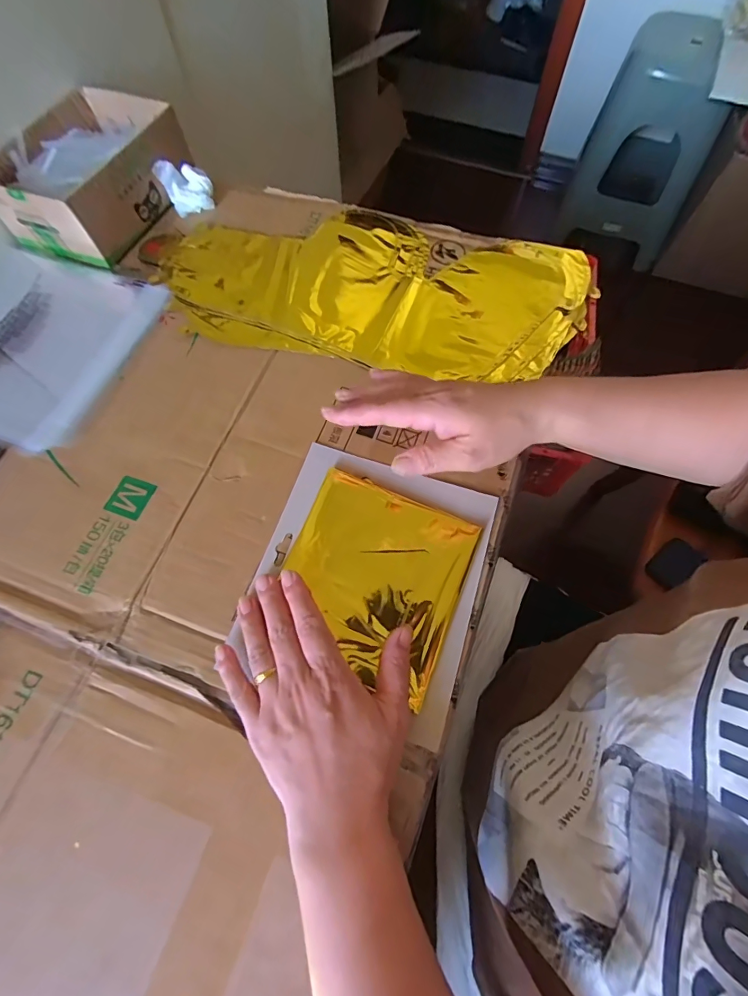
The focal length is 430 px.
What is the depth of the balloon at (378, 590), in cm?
33.1
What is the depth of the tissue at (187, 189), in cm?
48.3
